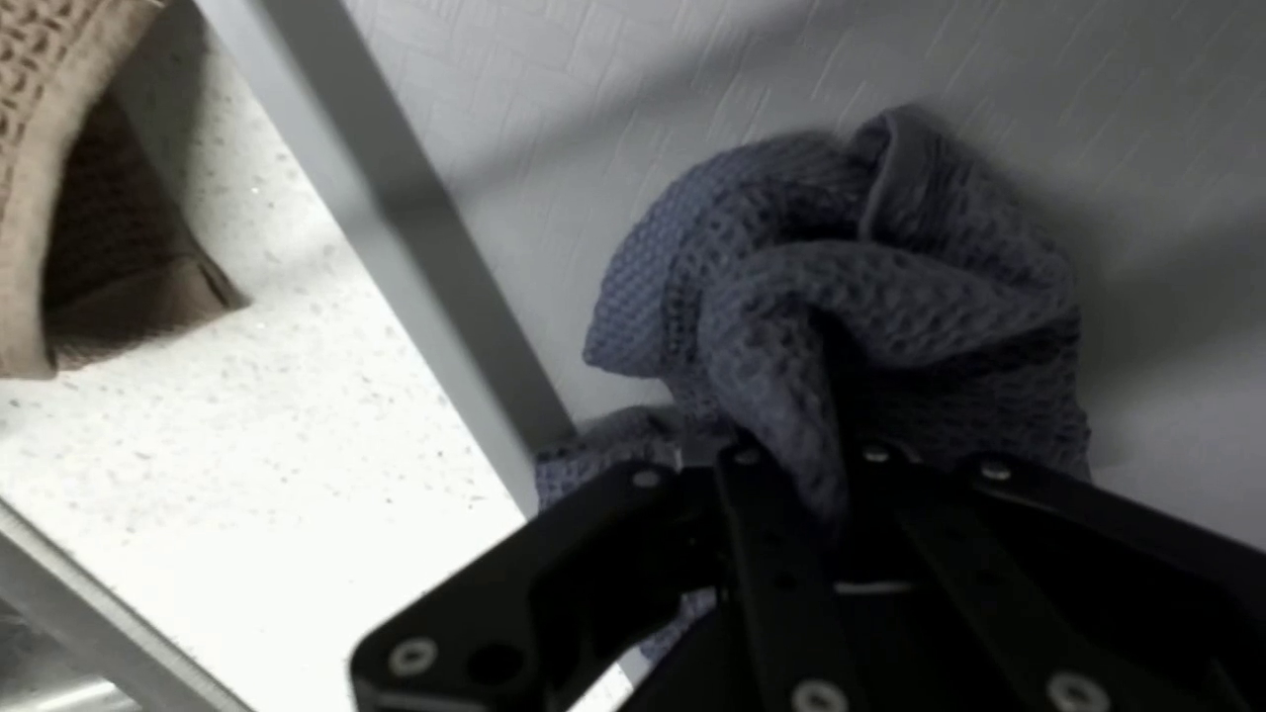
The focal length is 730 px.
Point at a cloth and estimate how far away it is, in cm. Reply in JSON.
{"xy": [837, 298], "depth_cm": 12.5}
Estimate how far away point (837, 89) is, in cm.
14.8
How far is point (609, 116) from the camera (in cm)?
15.4
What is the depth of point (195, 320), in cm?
18.5
